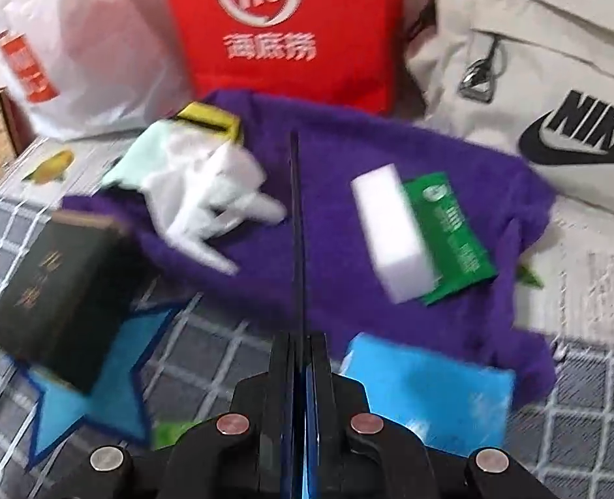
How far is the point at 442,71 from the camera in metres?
0.33

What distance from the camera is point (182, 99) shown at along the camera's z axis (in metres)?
0.46

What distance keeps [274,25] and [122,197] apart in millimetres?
211

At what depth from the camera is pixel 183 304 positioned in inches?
11.17

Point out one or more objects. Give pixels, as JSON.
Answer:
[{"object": "thin black sheet", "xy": [297, 216]}]

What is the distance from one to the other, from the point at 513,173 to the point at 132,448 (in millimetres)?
353

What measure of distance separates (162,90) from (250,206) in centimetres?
24.1

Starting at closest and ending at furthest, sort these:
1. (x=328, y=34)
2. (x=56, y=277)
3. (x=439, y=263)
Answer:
(x=56, y=277)
(x=439, y=263)
(x=328, y=34)

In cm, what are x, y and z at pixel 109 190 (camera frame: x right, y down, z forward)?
(-16.8, -5.0, 31.2)

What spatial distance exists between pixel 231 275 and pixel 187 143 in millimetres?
135

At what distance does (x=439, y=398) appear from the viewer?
171 mm

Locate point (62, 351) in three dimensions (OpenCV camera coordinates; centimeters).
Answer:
(-15.5, 6.6, 21.6)

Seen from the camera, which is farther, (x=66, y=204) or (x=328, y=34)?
(x=328, y=34)

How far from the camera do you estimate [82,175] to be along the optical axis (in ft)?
1.34

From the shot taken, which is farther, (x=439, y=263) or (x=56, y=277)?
(x=439, y=263)

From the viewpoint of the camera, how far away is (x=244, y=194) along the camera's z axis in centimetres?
29.4

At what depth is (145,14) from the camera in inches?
16.86

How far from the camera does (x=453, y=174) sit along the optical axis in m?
0.33
